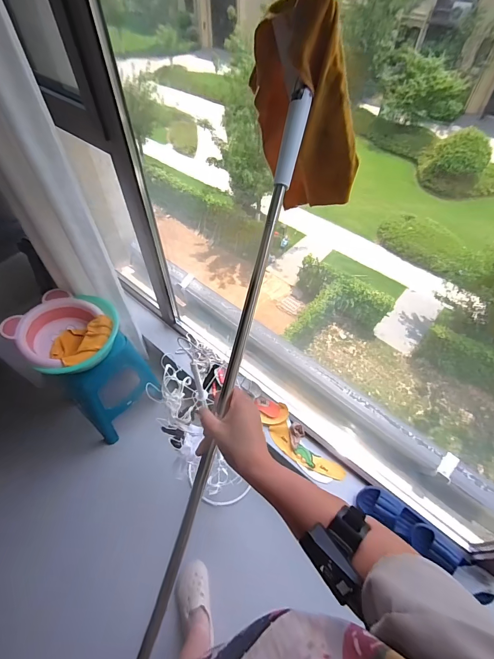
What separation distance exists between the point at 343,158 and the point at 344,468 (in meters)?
1.05

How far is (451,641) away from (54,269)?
129.9 centimetres

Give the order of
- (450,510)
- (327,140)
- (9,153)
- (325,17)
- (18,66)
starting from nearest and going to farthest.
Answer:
(325,17) < (327,140) < (18,66) < (9,153) < (450,510)

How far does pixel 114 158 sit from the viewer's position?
1.00 meters

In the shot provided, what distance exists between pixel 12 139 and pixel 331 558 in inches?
42.51

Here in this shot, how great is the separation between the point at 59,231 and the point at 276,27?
0.85 meters

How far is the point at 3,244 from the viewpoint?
4.208ft

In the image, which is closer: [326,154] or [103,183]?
[326,154]

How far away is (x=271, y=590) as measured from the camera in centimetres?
113.4

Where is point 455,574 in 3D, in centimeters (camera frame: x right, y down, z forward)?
(64.1, 75.4, 104.3)

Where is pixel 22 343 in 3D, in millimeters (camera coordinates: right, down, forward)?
(-730, 45, 1046)

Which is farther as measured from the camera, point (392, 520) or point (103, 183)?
point (103, 183)

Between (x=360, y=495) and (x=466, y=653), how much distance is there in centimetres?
109.7

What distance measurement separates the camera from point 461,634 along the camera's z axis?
196mm

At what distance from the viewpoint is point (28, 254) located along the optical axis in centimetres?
134.6

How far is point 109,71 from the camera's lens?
822 millimetres

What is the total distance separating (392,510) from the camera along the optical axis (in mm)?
1111

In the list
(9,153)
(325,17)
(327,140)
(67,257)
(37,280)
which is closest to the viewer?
(325,17)

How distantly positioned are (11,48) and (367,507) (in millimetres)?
1586

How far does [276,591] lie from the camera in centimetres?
112.9

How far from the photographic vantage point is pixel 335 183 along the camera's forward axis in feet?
1.94

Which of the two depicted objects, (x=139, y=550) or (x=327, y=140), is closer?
(x=327, y=140)

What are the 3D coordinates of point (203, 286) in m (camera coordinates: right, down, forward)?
(-0.218, -0.213, 1.609)
